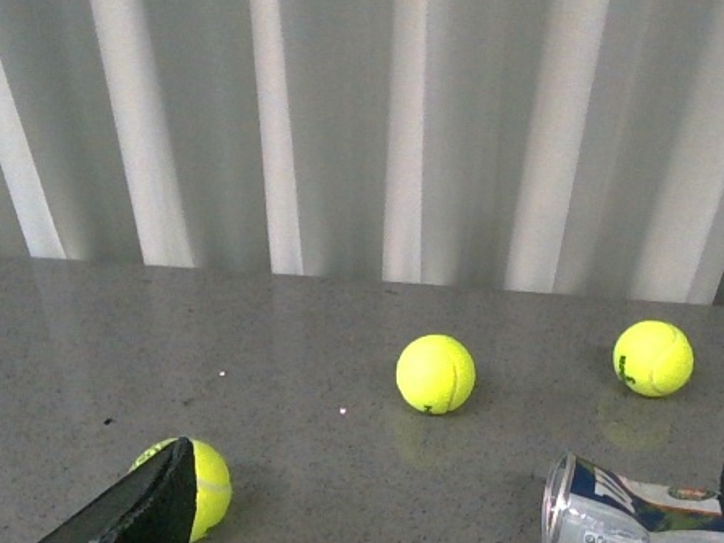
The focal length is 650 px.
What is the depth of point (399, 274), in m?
0.768
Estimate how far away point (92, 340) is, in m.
0.638
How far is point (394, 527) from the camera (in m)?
0.449
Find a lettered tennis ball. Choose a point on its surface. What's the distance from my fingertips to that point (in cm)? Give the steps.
Where the fingertips would meet: at (450, 467), depth ≈ 10.2 cm
Lettered tennis ball: at (436, 374), depth ≈ 52.9 cm
Ahead = object depth − fingertip depth = 52.9 − 10.2 = 42.7 cm
Right of the fingertips ≈ 2.6 cm
Down from the fingertips ≈ 1.4 cm
Straight-line distance = √(ahead² + right² + down²) = √(42.7² + 2.6² + 1.4²) = 42.8 cm
